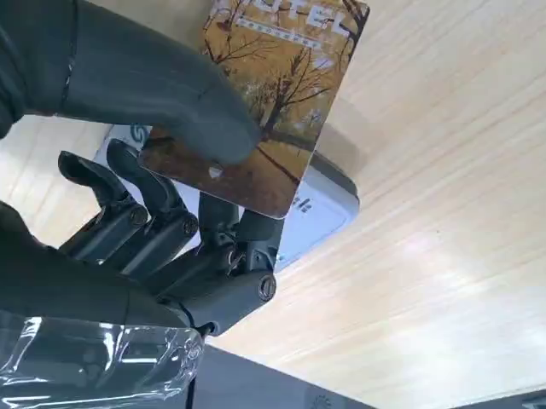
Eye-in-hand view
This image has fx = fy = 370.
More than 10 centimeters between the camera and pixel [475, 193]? Yes
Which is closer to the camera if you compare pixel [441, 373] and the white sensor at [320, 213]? The white sensor at [320, 213]
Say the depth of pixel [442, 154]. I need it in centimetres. Approximately 21.1 centimeters
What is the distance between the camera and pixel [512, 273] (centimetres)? Approximately 28.7 centimeters
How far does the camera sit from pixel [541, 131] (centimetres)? Approximately 20.2 centimeters
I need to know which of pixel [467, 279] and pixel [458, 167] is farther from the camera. Pixel [467, 279]
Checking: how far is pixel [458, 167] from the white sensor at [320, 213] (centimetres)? Approximately 8.4 centimeters
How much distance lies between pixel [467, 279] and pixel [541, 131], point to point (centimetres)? Approximately 13.3 centimeters
